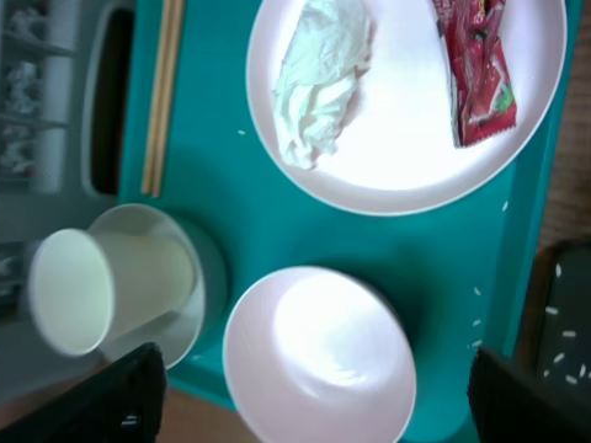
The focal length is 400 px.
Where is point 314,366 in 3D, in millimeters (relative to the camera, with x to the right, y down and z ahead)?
(13, 99, 274)

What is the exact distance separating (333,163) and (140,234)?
15.3cm

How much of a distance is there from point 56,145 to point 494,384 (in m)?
0.327

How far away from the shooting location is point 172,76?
12.77 inches

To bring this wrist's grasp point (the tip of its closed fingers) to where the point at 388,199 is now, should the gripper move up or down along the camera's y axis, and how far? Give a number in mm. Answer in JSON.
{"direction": "up", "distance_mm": 48}

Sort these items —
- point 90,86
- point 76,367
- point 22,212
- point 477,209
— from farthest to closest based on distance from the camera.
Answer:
1. point 76,367
2. point 90,86
3. point 22,212
4. point 477,209

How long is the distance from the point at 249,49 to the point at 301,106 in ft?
0.213

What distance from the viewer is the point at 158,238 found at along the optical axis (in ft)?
0.948

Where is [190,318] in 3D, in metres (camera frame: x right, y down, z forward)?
(-0.082, 0.076, 0.318)

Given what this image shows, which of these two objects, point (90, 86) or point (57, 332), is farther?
point (90, 86)

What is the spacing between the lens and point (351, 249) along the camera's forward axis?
0.886 ft

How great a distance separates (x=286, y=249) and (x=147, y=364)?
205mm

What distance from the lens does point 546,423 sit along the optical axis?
0.205 ft

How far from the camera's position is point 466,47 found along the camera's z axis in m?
0.208

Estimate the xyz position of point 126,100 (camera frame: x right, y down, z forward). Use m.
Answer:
(-0.145, -0.104, 0.348)

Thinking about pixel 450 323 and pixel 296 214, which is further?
pixel 296 214

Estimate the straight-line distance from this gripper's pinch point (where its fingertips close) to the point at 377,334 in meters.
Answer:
0.170

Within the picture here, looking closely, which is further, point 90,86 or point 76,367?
point 76,367

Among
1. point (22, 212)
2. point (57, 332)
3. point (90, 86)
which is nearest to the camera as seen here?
point (57, 332)

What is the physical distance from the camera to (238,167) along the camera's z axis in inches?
12.01

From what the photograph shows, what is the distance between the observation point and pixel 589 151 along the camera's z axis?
212 millimetres

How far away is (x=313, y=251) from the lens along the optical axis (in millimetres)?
283

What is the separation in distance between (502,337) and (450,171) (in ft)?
0.331

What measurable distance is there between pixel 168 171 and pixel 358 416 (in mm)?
234

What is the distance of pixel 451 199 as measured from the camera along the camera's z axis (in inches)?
8.85

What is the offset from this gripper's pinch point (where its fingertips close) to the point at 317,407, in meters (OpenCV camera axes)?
(0.010, 0.088, 0.167)

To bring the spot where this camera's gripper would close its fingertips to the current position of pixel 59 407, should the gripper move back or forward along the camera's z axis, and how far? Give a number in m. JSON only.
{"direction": "back", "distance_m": 0.029}
